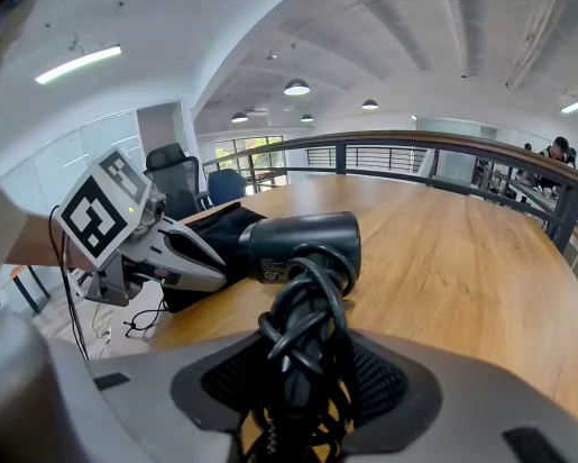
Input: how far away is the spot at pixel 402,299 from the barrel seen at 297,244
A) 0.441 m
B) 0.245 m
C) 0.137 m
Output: C
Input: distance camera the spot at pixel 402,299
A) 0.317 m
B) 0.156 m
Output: B
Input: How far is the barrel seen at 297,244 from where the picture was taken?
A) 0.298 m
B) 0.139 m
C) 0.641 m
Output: B
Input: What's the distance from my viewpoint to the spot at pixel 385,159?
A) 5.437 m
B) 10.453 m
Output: A
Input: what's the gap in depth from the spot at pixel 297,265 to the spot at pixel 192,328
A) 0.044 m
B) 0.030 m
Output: A
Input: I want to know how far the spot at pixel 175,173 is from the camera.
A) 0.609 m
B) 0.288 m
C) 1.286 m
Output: C
